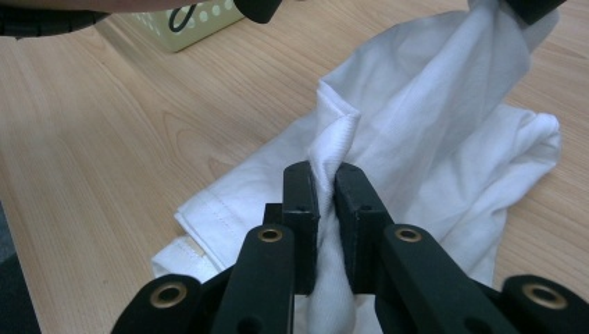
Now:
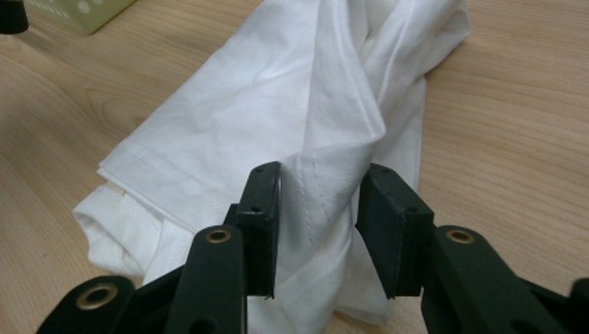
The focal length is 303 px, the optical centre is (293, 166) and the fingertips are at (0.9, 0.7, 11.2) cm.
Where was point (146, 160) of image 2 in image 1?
[226, 222]
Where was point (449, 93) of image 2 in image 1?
[528, 226]
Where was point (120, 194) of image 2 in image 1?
[199, 255]
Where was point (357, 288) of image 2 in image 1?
out of view
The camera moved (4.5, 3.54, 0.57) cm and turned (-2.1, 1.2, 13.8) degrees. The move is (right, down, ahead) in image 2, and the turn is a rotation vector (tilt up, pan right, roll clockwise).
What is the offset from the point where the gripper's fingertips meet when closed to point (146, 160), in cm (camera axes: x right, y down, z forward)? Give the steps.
Same point in image 1: (226, 222)
Lens distortion: small
With the camera's turn undone = (226, 222) rotated by (2.1, -1.2, -13.8) degrees = (234, 226)
Disparity in x = 234 - 146 = 88 px
Pixels from centre = 234 - 293 = -59 px
Depth = (focal length * move right - pixels from centre * move ahead) / disparity = (303 * 4.5 - (-59) * 0.57) / 88 = (1363.5 - (-33.63)) / 88 = 1397.13 / 88 = 15.9 cm
Right of the camera = (x - centre x) * depth / focal length = (146 - 293) * 15.9 / 303 = -7.7 cm
Down from the camera = (y - centre y) * depth / focal length = (160 - 166) * 15.9 / 303 = -0.3 cm
From the fingertips = (right, down, depth) - fingertips = (-7.7, -0.3, 15.9) - (0.9, 0.7, 11.2) = (-8.6, -1.0, 4.7) cm
Between the fingers? no
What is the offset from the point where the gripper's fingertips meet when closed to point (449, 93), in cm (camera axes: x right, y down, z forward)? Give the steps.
Same point in image 1: (528, 226)
Lens distortion: small
With the camera's turn undone = (528, 226) rotated by (2.1, -1.2, -13.8) degrees = (523, 158)
Disparity in x = 523 - 449 = 74 px
Pixels from centre = 523 - 293 = 230 px
Depth = (focal length * move right - pixels from centre * move ahead) / disparity = (303 * 4.5 - 230 * 0.57) / 74 = (1363.5 - 131.1) / 74 = 1232.4 / 74 = 16.7 cm
Right of the camera = (x - centre x) * depth / focal length = (449 - 293) * 16.7 / 303 = 8.6 cm
Down from the camera = (y - centre y) * depth / focal length = (93 - 166) * 16.7 / 303 = -4.0 cm
From the fingertips = (right, down, depth) - fingertips = (8.6, -4.0, 16.7) - (0.9, 0.7, 11.2) = (7.7, -4.7, 5.5) cm
Between the fingers? no
